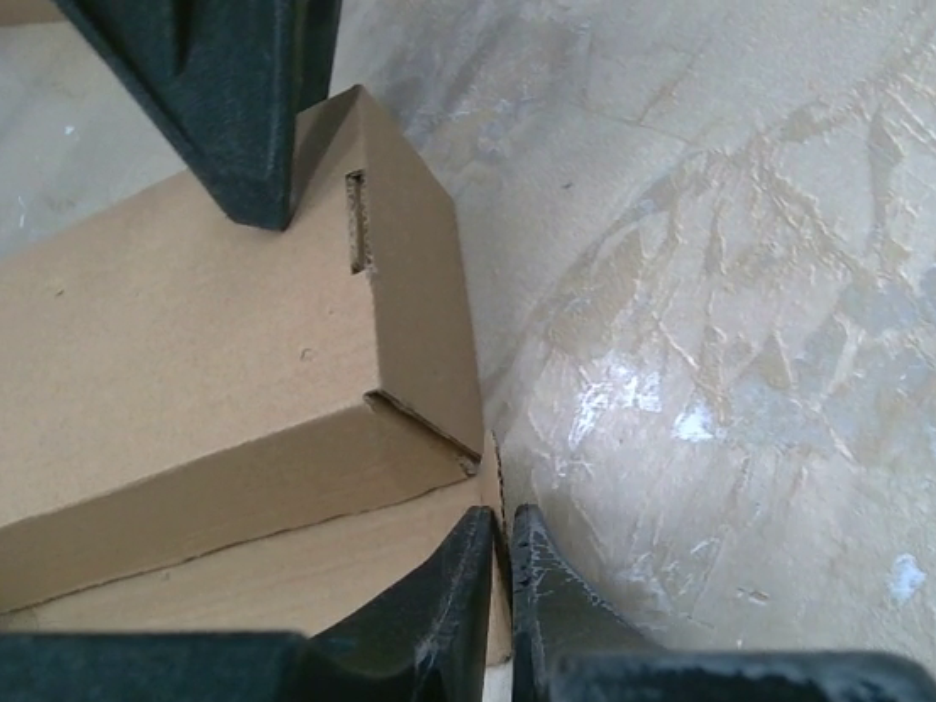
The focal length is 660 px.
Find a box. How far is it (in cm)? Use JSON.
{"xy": [193, 389], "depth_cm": 14.6}
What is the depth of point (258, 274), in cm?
15.3
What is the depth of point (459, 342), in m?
0.178
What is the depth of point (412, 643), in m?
0.073
